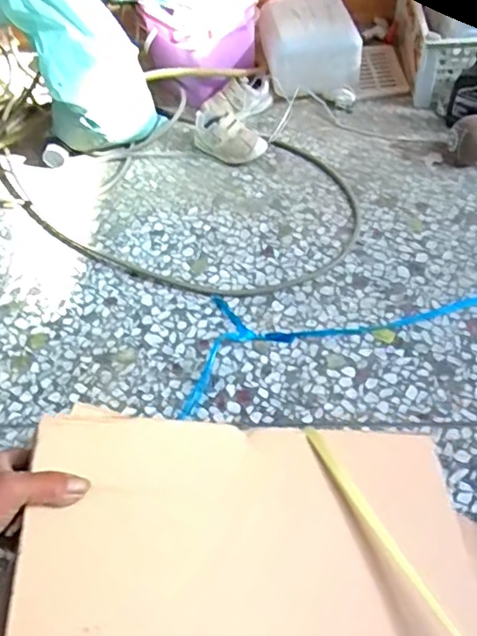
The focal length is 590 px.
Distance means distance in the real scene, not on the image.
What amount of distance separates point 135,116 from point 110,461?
832 millimetres

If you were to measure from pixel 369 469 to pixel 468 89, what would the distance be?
0.815 metres

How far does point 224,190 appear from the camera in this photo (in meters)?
1.065

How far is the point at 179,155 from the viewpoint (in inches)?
44.80

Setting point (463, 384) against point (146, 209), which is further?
point (146, 209)

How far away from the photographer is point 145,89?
1135mm

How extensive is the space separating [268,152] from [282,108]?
5.16 inches

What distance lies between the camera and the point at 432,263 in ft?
3.103

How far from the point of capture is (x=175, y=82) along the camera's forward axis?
3.916ft

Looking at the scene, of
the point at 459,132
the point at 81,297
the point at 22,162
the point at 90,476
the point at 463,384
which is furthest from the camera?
the point at 22,162

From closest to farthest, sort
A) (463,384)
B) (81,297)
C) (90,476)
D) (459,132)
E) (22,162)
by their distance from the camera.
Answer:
(90,476)
(463,384)
(81,297)
(459,132)
(22,162)

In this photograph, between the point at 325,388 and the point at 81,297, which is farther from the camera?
the point at 81,297

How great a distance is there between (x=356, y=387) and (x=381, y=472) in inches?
11.49

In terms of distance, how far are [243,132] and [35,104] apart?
1.498 ft

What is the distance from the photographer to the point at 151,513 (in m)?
0.468

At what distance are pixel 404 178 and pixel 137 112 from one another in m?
0.524

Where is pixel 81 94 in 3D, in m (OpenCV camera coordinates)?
(-0.287, -0.409, 1.052)

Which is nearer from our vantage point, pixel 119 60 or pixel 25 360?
pixel 25 360

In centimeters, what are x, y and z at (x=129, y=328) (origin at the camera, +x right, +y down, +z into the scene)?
(-17.0, 1.6, 91.1)

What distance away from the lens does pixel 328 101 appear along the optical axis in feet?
3.868

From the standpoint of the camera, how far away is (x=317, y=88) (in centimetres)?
116.8

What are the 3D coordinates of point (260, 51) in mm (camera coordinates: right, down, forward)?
(48, -578, 1254)

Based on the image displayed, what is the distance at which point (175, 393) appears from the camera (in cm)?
84.2
